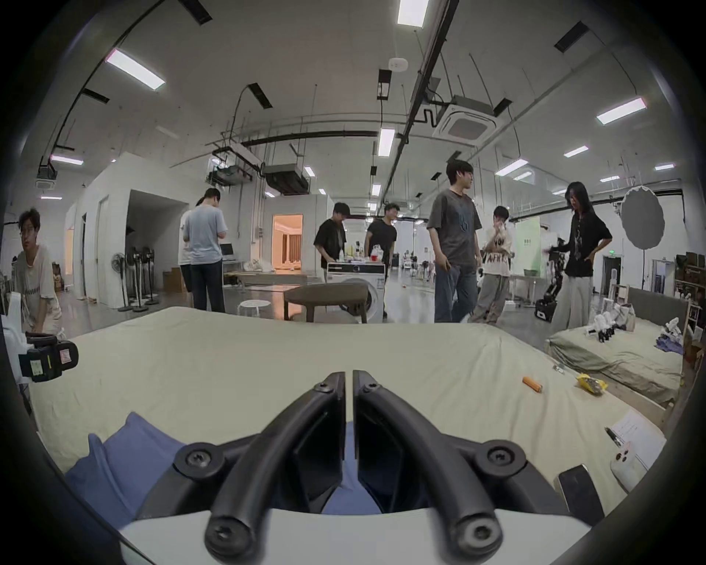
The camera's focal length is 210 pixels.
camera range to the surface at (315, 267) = 711.1 cm
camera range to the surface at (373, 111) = 474.9 cm
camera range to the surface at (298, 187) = 620.5 cm
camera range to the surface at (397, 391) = 47.9 cm
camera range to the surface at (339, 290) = 123.9 cm
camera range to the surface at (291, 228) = 713.1 cm
